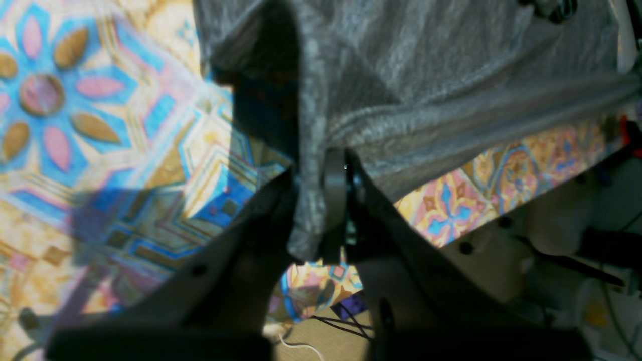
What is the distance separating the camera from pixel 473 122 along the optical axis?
0.23m

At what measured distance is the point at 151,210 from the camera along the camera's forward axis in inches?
5.33

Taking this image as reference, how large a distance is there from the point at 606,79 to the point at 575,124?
0.07 meters

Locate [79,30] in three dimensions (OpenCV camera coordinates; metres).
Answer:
(-0.105, -0.065, 0.114)

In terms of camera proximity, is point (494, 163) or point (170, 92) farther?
point (494, 163)

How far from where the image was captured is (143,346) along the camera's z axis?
3.8 centimetres

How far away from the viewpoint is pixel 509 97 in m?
0.25

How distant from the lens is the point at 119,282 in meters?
0.13

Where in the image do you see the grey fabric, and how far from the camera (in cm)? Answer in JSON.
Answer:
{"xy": [426, 75], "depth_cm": 20.4}

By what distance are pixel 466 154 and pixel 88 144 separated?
258mm

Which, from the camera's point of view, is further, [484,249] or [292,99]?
[484,249]

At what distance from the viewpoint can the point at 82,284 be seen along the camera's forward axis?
125mm

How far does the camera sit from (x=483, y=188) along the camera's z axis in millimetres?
281

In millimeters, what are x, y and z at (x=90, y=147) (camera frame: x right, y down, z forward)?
(-106, -16, 121)

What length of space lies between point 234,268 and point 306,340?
1.16 metres

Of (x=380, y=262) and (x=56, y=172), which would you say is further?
(x=56, y=172)

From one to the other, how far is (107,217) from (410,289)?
13.8 centimetres

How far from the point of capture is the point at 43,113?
112 mm
